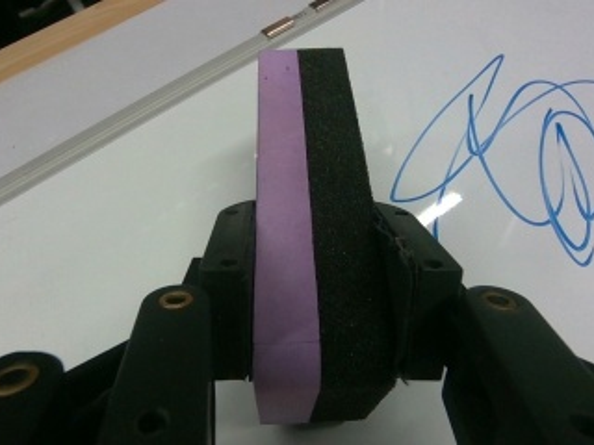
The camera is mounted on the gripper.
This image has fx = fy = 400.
- Which is nearer in depth, the scribble or the whiteboard?
- When the scribble and the whiteboard are compared by distance to the camera, the closer is the scribble.
- Could a parallel gripper set to 5.7 centimeters close around the purple-and-black eraser seen at (322, 314)?
- Yes.
- the depth at the purple-and-black eraser seen at (322, 314)? A rough figure will do.
- The z-distance from the camera to the purple-and-black eraser seen at (322, 314) is 8 centimeters.
- Estimate, in the real 3D scene, the distance from the scribble seen at (574, 191) to the purple eraser seen at (286, 340). A rough figure will do.
- From the scribble seen at (574, 191) to the purple eraser seen at (286, 340) it is 13 centimeters.
